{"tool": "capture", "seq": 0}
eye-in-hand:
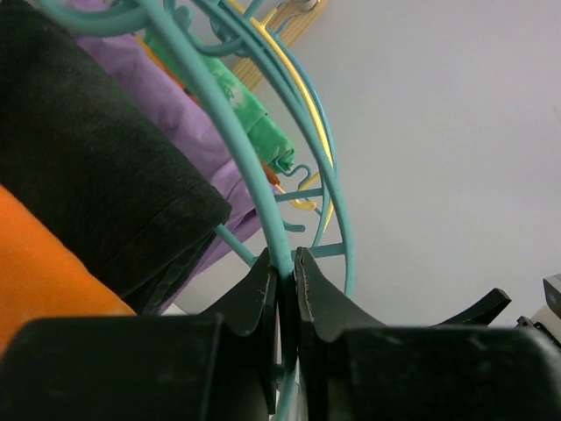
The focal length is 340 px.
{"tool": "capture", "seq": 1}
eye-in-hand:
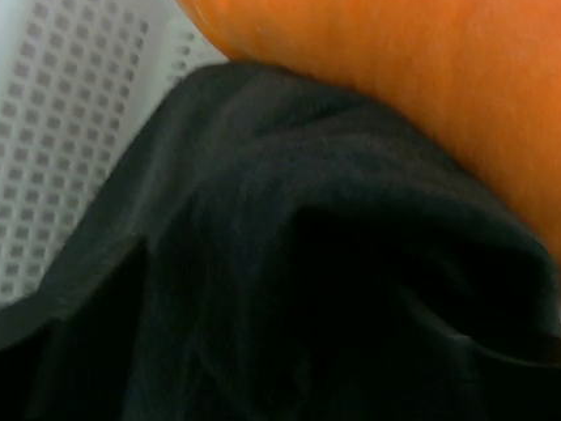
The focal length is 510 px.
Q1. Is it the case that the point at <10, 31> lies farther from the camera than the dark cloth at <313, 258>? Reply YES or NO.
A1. YES

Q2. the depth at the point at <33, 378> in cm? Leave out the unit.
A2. 7.4

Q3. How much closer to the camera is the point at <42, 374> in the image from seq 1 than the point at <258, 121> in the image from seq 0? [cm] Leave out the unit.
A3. 36.3

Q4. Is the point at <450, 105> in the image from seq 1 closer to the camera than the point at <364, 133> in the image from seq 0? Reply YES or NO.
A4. YES

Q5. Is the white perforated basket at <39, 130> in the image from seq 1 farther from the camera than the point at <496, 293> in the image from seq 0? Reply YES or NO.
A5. NO

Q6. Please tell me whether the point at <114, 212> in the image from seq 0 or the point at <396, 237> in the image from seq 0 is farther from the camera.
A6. point at <396, 237> in the image from seq 0

